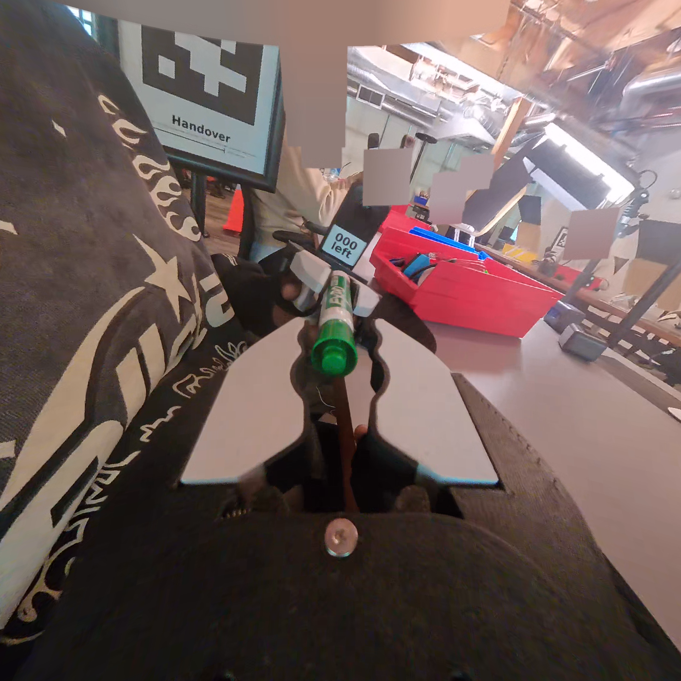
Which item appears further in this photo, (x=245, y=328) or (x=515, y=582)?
(x=245, y=328)

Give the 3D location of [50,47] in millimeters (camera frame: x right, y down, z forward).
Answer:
(-178, -180, 175)

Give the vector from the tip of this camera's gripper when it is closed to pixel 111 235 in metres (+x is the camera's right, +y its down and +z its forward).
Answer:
(-0.132, -0.053, 0.020)

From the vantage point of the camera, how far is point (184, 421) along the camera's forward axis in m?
0.08

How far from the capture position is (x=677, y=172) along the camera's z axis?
3978 mm

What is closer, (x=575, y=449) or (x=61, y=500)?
(x=61, y=500)

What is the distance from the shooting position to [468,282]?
0.44 m

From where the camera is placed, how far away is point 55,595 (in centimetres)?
11.3

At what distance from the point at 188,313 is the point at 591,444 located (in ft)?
1.38

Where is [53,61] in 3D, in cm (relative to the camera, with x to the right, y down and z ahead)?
(-17.5, -17.0, 17.4)

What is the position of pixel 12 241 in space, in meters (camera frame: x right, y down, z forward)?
(-0.133, -0.040, 0.116)

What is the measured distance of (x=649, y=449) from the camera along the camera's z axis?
0.34 metres

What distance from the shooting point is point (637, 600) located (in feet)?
0.51

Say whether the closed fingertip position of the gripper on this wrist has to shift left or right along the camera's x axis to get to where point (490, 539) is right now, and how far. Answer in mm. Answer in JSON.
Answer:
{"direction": "right", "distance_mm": 26}

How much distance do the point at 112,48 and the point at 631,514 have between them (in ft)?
2.49

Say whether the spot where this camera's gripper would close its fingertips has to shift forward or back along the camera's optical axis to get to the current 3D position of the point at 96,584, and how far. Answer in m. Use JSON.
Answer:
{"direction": "back", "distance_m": 0.097}

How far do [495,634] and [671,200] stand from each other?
6351mm

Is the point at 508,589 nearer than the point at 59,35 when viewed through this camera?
Yes

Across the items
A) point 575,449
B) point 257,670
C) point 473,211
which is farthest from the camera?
point 473,211

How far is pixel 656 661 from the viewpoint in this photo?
13.1 cm

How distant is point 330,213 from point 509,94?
5092mm

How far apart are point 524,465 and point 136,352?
0.18 m

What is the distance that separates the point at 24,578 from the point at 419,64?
7.03m

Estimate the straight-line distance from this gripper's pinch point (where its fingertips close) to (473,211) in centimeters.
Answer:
134.9

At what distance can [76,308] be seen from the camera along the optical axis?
0.13 meters

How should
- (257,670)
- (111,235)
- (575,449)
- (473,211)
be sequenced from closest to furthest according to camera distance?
(257,670) → (111,235) → (575,449) → (473,211)

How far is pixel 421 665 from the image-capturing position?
37 mm
